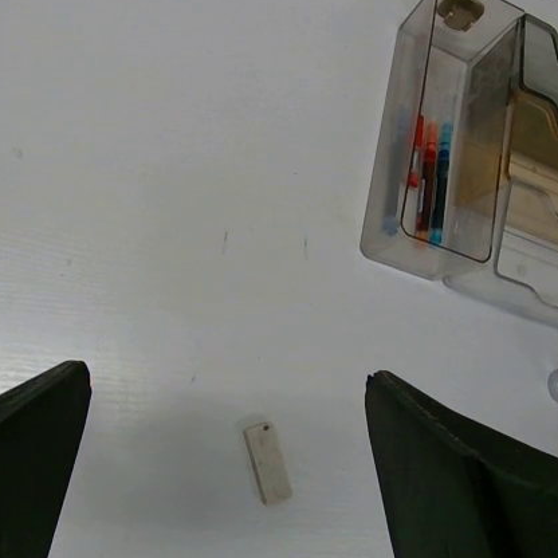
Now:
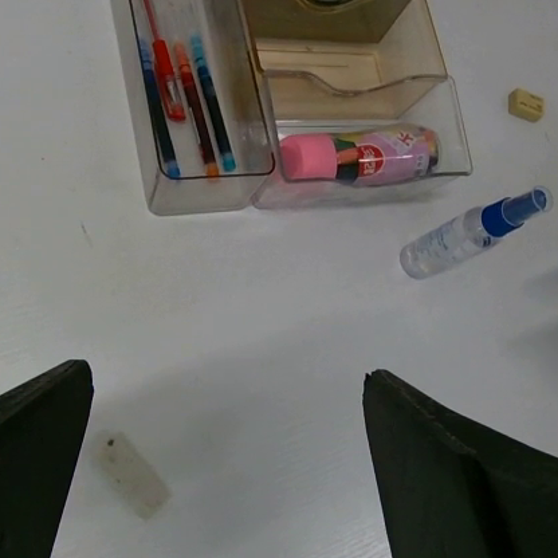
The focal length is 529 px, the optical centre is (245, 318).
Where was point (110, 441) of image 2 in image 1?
[266, 427]
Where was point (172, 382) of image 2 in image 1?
[327, 400]
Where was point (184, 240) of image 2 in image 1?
[378, 286]
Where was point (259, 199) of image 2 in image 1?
[452, 278]
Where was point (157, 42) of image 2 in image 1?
[419, 116]
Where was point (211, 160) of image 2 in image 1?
[424, 229]
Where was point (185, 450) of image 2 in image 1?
[316, 461]
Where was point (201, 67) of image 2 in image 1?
[444, 150]
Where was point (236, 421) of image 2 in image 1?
[365, 457]
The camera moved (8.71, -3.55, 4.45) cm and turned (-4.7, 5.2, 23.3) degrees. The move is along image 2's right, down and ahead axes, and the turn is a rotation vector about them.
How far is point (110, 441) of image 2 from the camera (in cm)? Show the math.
In image 1: (266, 427)
Lens distortion: small
Without the rotation = (266, 427) rotated by (4.7, -5.2, -23.3) degrees = (251, 376)
Disparity in x = 251 - 110 = 141 px
Pixels from centre = 251 - 245 = 6 px
Depth = (focal length * move right - pixels from centre * move ahead) / disparity = (529 * 8.71 - 6 * 4.45) / 141 = (4607.59 - 26.7) / 141 = 4580.89 / 141 = 32.5 cm
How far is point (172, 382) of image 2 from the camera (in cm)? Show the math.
In image 1: (327, 400)
Lens distortion: small
Without the rotation = (327, 400) rotated by (4.7, -5.2, -23.3) degrees = (296, 328)
Disparity in x = 296 - 172 = 124 px
Pixels from centre = 296 - 245 = 51 px
Depth = (focal length * move right - pixels from centre * move ahead) / disparity = (529 * 8.71 - 51 * 4.45) / 124 = (4607.59 - 226.95) / 124 = 4380.64 / 124 = 35.3 cm
